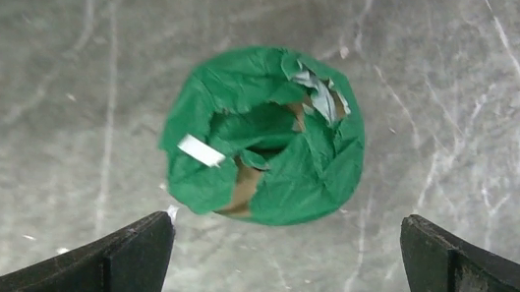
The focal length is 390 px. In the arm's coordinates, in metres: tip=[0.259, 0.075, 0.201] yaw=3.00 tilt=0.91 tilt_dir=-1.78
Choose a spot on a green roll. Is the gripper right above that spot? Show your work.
Green roll: pixel (261, 141)
Where the gripper would land: (285, 209)
Offset right in the image ≈ -0.014 m
Offset up in the image ≈ 0.038 m
Image right, in the arm's axes = (cos(yaw), sin(yaw)) = (cos(3.00), sin(3.00)) = (-0.990, 0.141)
Image up, in the arm's axes = (-sin(yaw), cos(yaw)) = (-0.141, -0.990)
Move = offset right · image right + offset up · image up = -0.014 · (-0.990, 0.141) + 0.038 · (-0.141, -0.990) = (0.009, -0.040) m
Target = tip + move = (0.259, 0.075) + (0.009, -0.040) = (0.268, 0.035) m
Distance to move = √(0.009² + (-0.040)²) = 0.041 m
Lined up (within 0.02 m)? 0.041 ≥ 0.02, so no
